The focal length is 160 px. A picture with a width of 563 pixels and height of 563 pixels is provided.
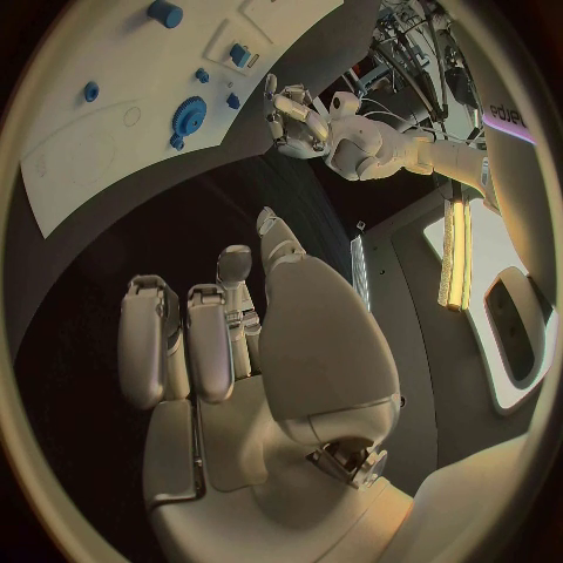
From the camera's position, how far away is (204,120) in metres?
0.22

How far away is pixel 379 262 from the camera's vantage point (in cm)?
203.7

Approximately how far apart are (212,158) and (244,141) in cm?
13.4

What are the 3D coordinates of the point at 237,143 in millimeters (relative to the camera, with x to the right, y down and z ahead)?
(-125, -353, 424)

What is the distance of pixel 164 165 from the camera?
9.44 inches

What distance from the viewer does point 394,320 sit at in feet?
4.58

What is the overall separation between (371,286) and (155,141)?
2272 millimetres

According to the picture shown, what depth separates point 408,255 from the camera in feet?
5.61

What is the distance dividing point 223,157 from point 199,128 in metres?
0.22

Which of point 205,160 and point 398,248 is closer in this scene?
point 205,160

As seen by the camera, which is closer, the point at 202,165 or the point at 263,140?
the point at 202,165

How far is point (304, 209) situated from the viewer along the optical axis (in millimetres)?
1519

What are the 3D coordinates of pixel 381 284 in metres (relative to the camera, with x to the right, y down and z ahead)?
(1.368, 0.029, 1.795)

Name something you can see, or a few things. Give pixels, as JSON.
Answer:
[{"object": "gear", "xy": [187, 116]}]

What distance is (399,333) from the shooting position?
50.48 inches

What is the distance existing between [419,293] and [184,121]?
82.78 inches

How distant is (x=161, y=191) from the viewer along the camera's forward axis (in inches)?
11.32

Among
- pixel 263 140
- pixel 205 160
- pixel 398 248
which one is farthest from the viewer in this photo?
pixel 398 248
